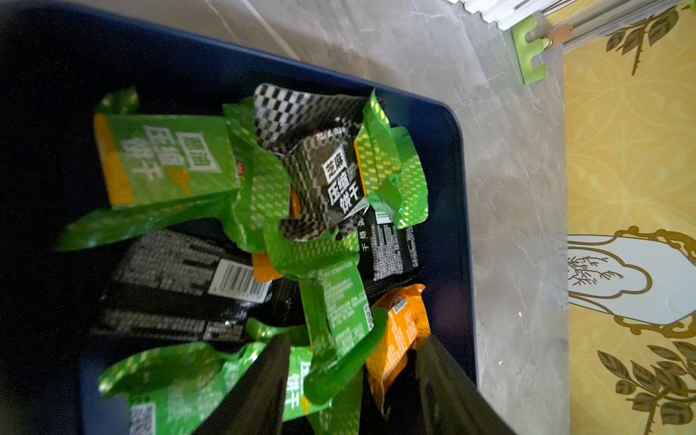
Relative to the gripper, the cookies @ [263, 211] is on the left.
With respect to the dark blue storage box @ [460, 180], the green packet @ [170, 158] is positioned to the left in the frame.
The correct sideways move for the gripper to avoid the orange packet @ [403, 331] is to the left.
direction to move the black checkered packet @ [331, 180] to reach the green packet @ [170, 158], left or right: left
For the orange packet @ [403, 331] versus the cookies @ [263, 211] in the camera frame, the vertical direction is down.
